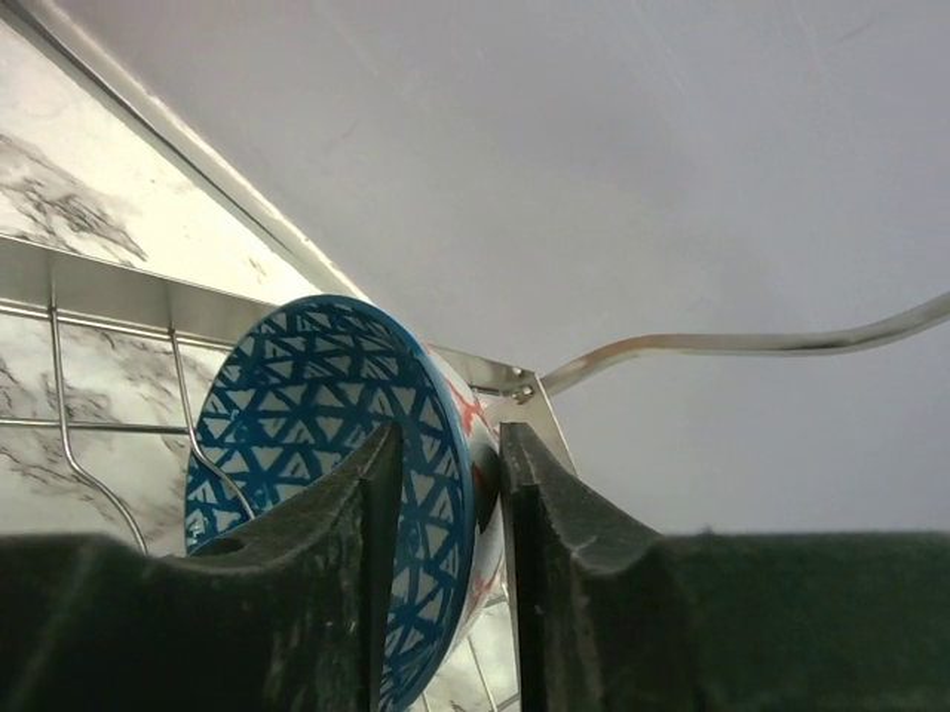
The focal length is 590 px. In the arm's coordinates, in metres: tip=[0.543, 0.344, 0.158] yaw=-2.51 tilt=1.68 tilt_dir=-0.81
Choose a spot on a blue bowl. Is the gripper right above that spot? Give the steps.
Blue bowl: at (324, 370)
Going straight down, the gripper lands at: (171, 604)
Gap right in the image ~ -0.017 m (as if seen from straight overhead; perspective puts the point's pixel right of the landing spot)
Gap up in the image ~ 0.040 m
Image right, in the arm's axes = (cos(yaw), sin(yaw)) = (cos(-2.51), sin(-2.51)) = (-0.807, -0.590)
Image up, in the arm's axes = (-sin(yaw), cos(yaw)) = (0.590, -0.807)
Move = gap right * image right + gap up * image up = -0.017 * (-0.807, -0.590) + 0.040 * (0.590, -0.807) = (0.037, -0.022) m
New position = tip + move = (0.543, 0.344) + (0.037, -0.022) = (0.580, 0.322) m
Length of the move = sqrt(0.037**2 + (-0.022)**2) = 0.043 m
Lined up (within 0.02 m)? 0.043 >= 0.02, so no
